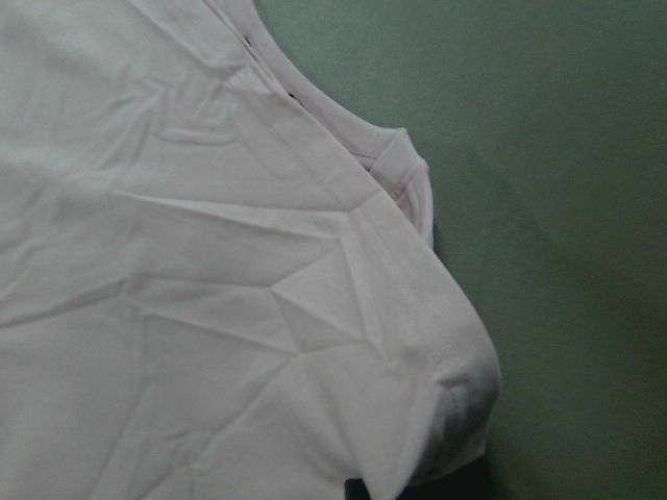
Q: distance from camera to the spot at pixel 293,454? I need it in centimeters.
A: About 21.5 centimeters.
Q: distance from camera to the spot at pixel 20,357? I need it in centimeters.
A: About 25.0 centimeters.
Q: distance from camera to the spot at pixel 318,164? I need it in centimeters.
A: About 24.5 centimeters.
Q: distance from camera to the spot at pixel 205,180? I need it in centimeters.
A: About 25.3 centimeters.
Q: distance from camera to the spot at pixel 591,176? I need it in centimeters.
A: About 22.7 centimeters.
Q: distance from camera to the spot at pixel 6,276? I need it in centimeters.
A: About 26.0 centimeters.
